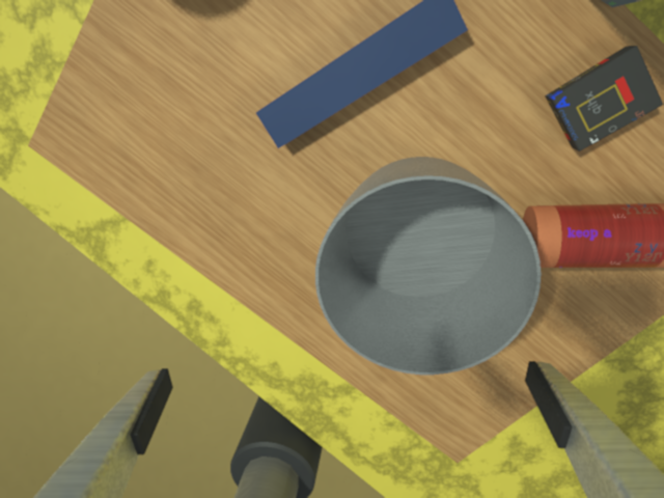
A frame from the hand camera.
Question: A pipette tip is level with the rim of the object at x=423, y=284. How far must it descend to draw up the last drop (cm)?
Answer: 9

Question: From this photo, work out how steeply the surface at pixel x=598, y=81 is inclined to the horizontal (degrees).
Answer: 0

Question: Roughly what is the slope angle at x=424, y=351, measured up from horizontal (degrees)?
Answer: 87

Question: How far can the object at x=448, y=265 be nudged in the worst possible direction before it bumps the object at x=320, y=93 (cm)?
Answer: 5

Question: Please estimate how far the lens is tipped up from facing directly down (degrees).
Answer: 24

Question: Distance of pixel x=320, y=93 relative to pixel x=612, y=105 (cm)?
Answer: 19

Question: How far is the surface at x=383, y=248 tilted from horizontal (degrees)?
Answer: 0

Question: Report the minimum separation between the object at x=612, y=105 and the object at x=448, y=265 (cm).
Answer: 6

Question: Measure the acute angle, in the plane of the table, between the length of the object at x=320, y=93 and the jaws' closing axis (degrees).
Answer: 30

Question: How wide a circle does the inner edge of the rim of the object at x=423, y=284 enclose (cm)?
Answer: 13

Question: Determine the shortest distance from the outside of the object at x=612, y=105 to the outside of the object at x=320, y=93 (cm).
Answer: 7

